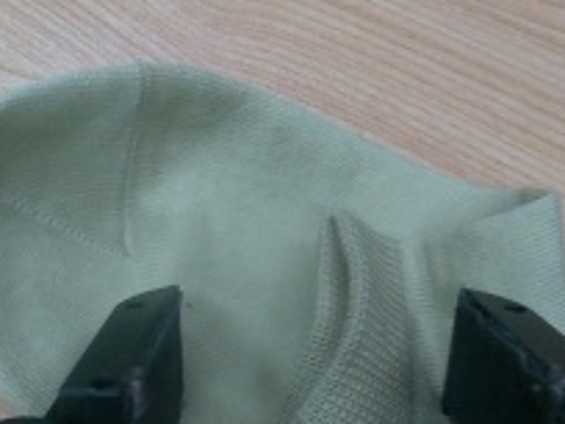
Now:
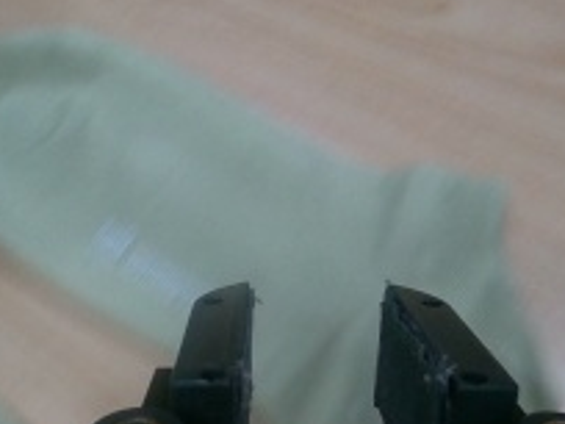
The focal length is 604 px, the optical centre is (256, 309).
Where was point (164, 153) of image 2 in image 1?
[295, 230]
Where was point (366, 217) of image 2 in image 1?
out of view
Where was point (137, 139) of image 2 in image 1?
[249, 206]
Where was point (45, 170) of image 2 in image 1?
[107, 255]
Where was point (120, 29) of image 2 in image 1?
[200, 24]
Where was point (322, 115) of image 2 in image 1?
[522, 170]
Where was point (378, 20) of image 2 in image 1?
out of view
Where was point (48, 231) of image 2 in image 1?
hidden
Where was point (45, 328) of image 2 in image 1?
out of view
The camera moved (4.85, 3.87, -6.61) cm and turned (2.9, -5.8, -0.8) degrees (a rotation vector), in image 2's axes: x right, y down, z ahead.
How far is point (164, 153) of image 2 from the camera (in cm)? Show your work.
Match in image 1: (295, 230)
Lens distortion: small
Without the rotation = (295, 230) rotated by (-2.9, 5.8, 0.8) degrees = (358, 261)
Parallax in x = 358 - 164 = 194 px
Pixels from centre = 358 - 256 = 102 px
Depth = (focal length * move right - pixels from centre * move ahead) / parallax = (604 * 4.85 - 102 * (-6.61)) / 194 = (2929.4 - (-674.22)) / 194 = 3603.62 / 194 = 18.6 cm
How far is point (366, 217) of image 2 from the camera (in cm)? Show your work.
Match in image 1: out of view, so can't triangulate
Depth: about 17.5 cm
